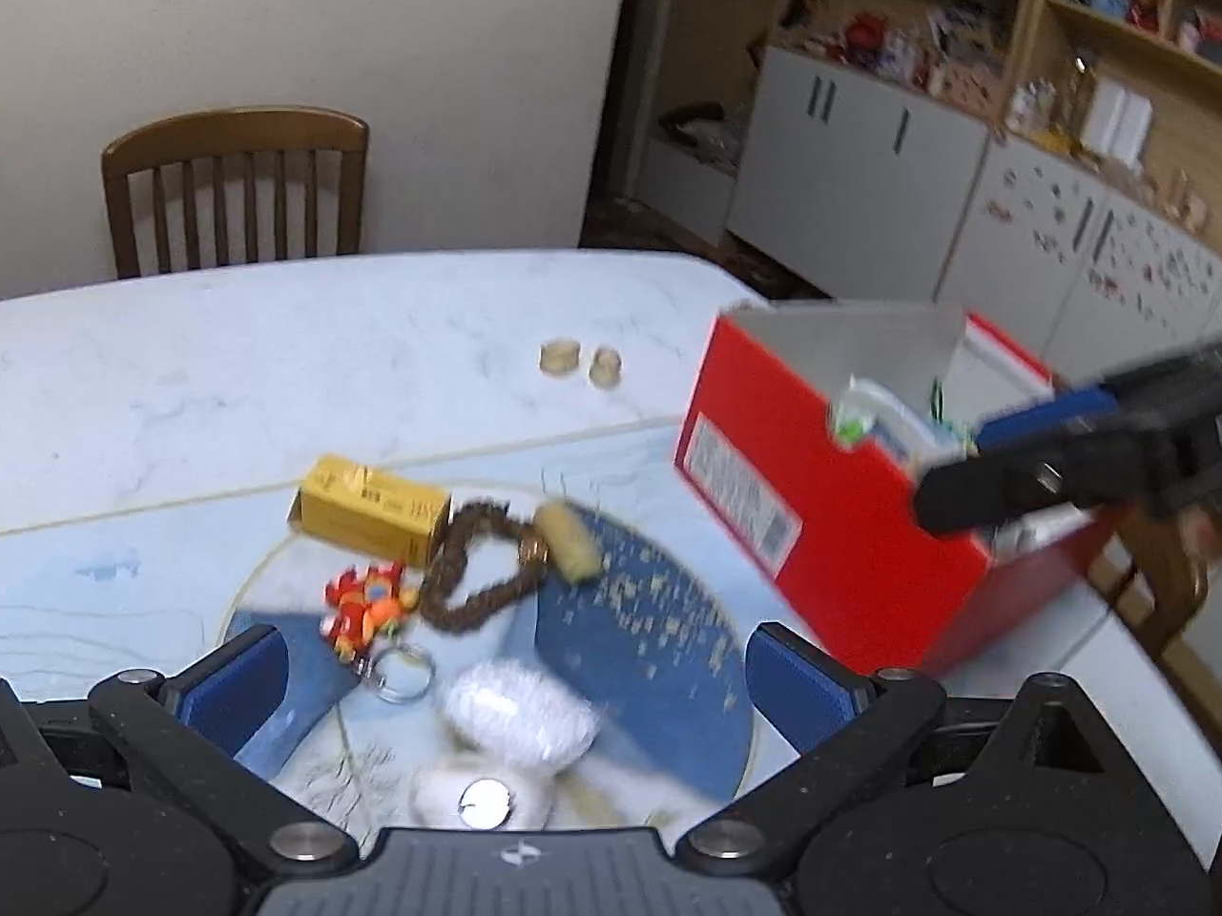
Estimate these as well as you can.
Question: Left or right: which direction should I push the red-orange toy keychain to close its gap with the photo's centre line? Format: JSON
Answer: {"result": "right"}

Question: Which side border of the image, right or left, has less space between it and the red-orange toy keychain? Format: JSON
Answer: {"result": "left"}

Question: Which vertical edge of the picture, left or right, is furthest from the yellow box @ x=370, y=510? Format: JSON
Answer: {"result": "right"}

